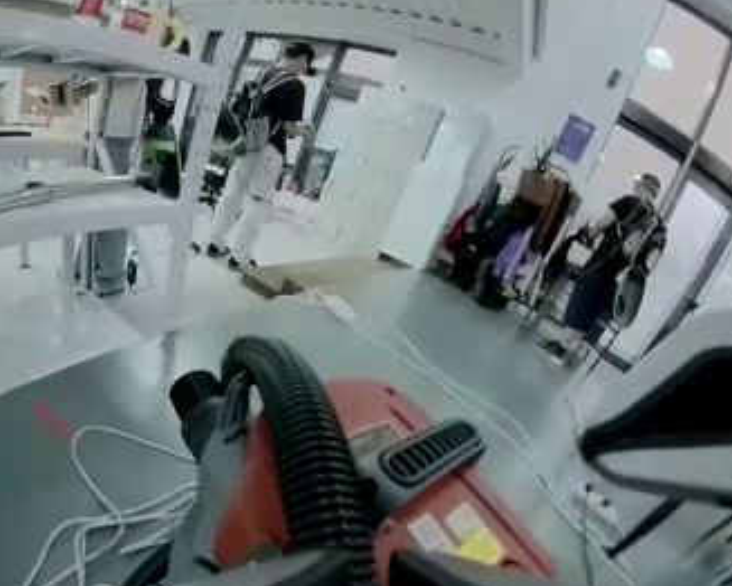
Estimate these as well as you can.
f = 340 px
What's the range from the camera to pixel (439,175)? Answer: About 11.3 ft.
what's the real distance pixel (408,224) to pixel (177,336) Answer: About 9.6 ft.
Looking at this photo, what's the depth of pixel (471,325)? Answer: About 7.8 ft.
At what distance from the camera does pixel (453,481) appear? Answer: About 0.7 ft.
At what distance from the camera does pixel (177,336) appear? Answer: About 3.2 ft.
